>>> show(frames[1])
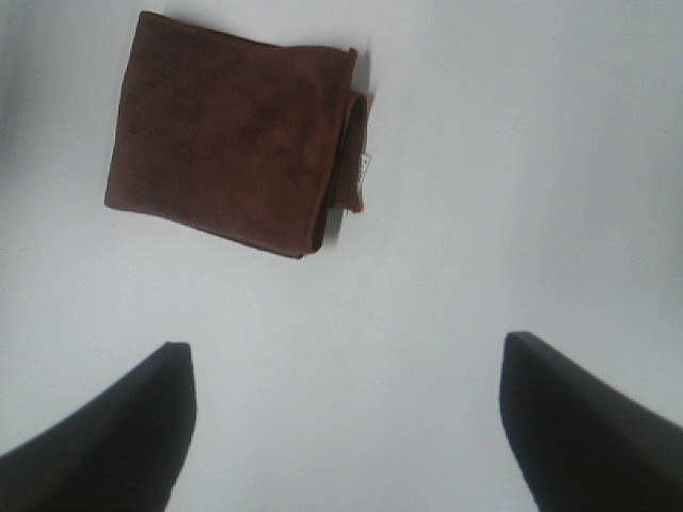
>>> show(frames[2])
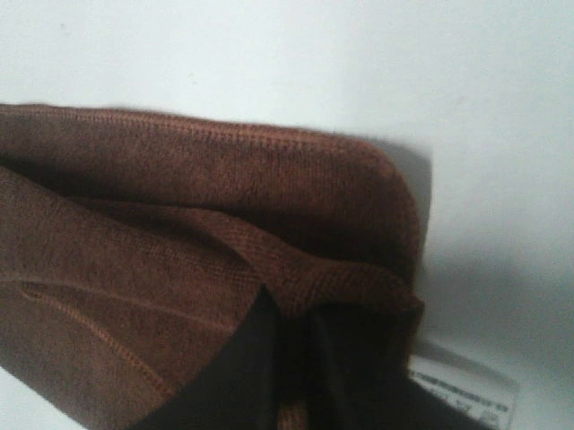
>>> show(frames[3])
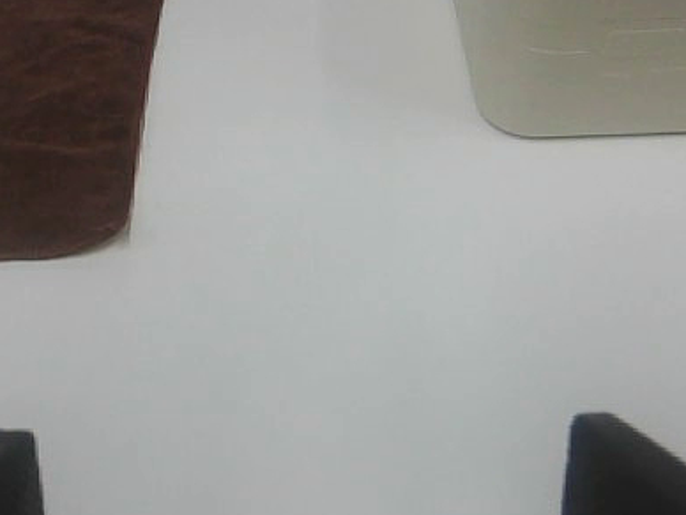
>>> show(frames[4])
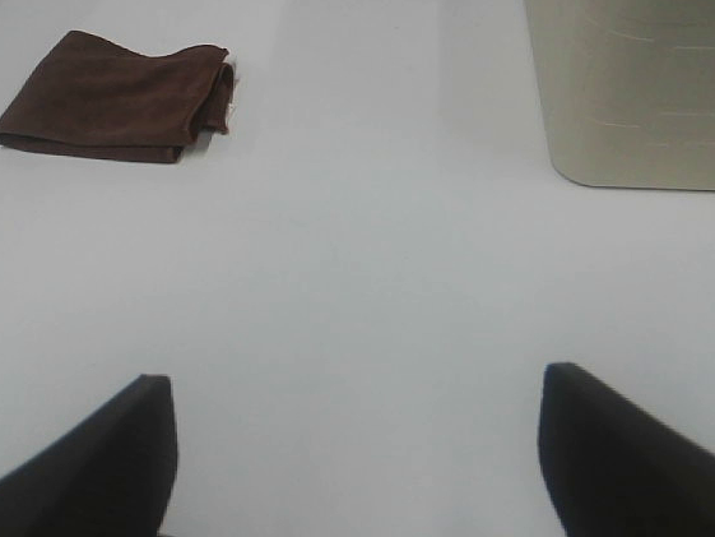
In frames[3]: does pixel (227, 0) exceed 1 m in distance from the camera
no
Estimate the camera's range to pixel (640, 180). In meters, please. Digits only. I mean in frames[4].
0.469
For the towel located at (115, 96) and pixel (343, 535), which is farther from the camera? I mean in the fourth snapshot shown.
towel located at (115, 96)
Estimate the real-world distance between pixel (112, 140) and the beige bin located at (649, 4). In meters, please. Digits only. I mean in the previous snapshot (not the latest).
0.280
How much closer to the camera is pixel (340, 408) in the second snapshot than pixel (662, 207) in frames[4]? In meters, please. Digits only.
0.403
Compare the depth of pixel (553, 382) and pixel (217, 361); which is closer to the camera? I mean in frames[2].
pixel (217, 361)
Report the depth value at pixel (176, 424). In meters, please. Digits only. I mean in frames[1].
0.108
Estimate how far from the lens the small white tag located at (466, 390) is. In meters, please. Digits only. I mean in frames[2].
0.118
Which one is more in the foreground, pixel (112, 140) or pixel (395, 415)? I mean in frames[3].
pixel (395, 415)
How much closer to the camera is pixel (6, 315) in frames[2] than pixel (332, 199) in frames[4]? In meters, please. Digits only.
0.259
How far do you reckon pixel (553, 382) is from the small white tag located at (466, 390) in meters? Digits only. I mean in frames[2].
0.021
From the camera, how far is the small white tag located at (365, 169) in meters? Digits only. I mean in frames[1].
0.343
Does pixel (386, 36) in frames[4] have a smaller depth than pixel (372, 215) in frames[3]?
no
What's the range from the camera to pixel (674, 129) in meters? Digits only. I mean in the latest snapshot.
0.429
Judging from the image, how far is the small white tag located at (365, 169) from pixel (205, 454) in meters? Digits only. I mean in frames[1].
0.241
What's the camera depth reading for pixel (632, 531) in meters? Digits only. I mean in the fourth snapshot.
0.089
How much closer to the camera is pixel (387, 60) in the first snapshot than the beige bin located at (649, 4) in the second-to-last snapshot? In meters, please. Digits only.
0.091
